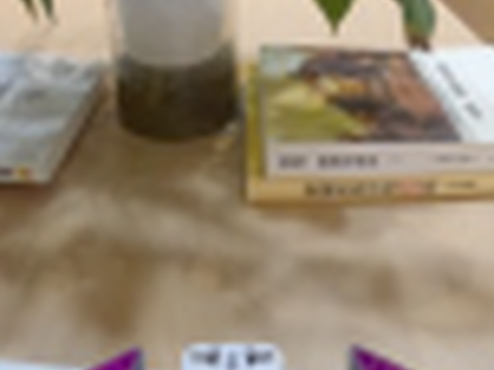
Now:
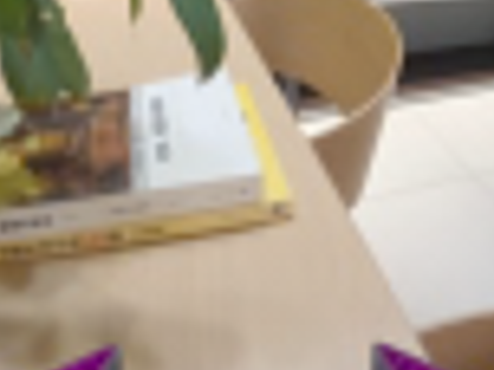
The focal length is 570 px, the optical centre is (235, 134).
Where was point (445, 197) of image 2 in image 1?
out of view
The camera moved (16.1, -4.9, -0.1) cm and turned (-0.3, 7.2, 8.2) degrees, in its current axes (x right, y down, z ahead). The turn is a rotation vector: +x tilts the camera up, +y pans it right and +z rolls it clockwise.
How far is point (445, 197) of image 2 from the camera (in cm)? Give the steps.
Same point in image 1: out of view, so can't triangulate
Estimated depth ≈ 152.5 cm
